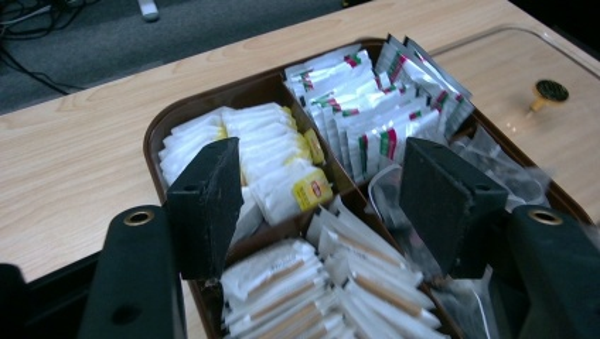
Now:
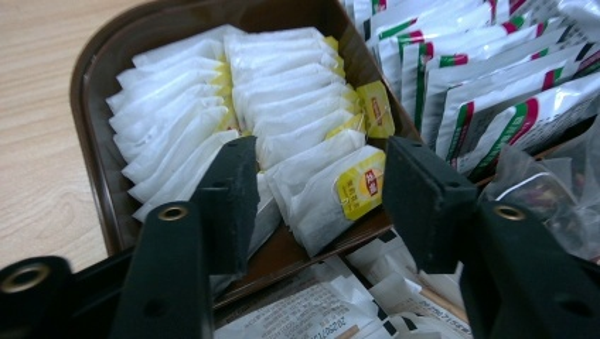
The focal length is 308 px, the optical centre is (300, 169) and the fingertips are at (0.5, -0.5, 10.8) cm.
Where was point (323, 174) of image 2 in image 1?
[284, 184]
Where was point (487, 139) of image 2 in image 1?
[374, 154]
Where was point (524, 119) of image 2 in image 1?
[388, 140]
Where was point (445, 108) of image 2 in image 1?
[348, 139]
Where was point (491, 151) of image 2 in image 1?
[380, 161]
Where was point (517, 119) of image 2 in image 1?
[384, 141]
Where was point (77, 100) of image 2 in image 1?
[147, 154]
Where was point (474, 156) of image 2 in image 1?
[370, 164]
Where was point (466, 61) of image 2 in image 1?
[358, 112]
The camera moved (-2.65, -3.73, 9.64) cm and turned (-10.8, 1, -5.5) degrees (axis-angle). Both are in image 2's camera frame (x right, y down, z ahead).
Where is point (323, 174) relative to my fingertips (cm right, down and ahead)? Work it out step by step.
Same point in image 1: (284, 184)
Lens distortion: small
Corrected for the turn = (284, 184) rotated by (10.8, -1, 5.5) degrees = (280, 124)
Disparity in y = 124 - 174 = -50 px
Pixels from centre = 124 - 169 = -45 px
Depth = (focal length * move down - pixels from centre * move ahead) / disparity = (308 * (-3.73) - (-45) * 9.64) / (-50) = (-1148.84 - (-433.8)) / (-50) = -715.04 / (-50) = 14.3 cm
Right of the camera = (x - centre x) * depth / focal length = (323 - 300) * 14.3 / 308 = 1.1 cm
Down from the camera = (y - centre y) * depth / focal length = (174 - 169) * 14.3 / 308 = 0.2 cm
Offset = (right, down, depth) - fingertips = (1.1, 0.2, 14.3) - (0.5, -0.5, 10.8) = (0.6, 0.7, 3.5) cm
Is that point where the fingertips would close? no
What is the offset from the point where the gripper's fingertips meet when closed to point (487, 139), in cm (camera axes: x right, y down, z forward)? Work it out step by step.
Same point in image 1: (374, 154)
Lens distortion: small
Corrected for the turn = (374, 154) rotated by (10.8, -1, 5.5) degrees = (374, 102)
Disparity in x = 374 - 487 = -113 px
Pixels from centre = 374 - 300 = 74 px
Depth = (focal length * move right - pixels from centre * move ahead) / disparity = (308 * (-2.65) - 74 * 9.64) / (-113) = (-816.2 - 713.36) / (-113) = -1529.56 / (-113) = 13.5 cm
Right of the camera = (x - centre x) * depth / focal length = (487 - 300) * 13.5 / 308 = 8.2 cm
Down from the camera = (y - centre y) * depth / focal length = (139 - 169) * 13.5 / 308 = -1.3 cm
Offset = (right, down, depth) - fingertips = (8.2, -1.3, 13.5) - (0.5, -0.5, 10.8) = (7.7, -0.8, 2.7) cm
Is that point where the fingertips would close? no
